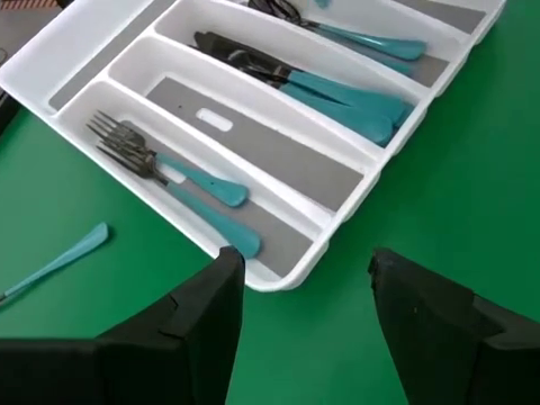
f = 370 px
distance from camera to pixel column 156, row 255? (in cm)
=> 27.1 cm.
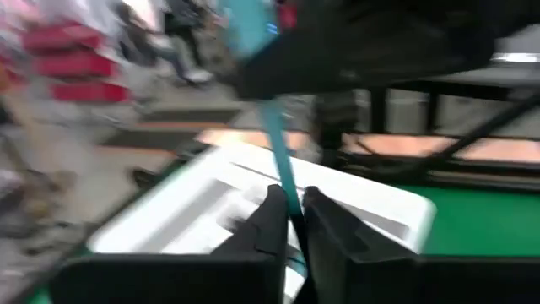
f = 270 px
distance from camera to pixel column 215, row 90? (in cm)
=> 388.6 cm.
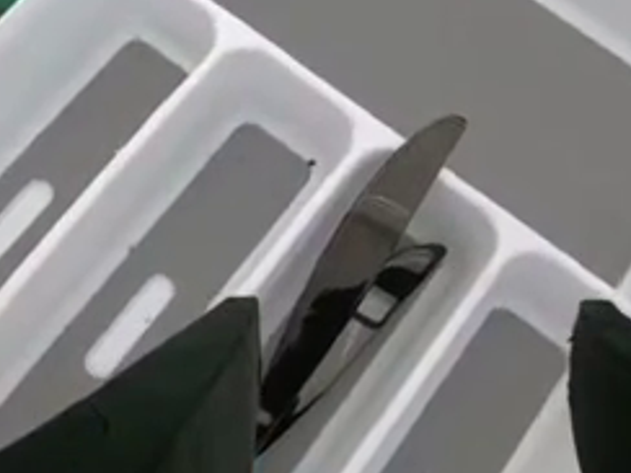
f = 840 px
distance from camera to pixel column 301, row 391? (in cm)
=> 29.7 cm.
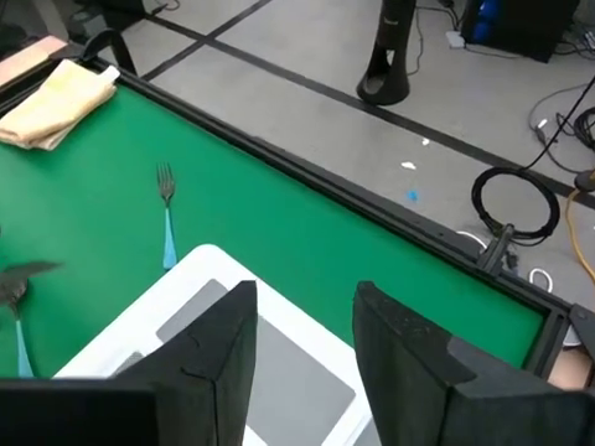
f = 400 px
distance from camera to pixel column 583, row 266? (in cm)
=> 143.0 cm.
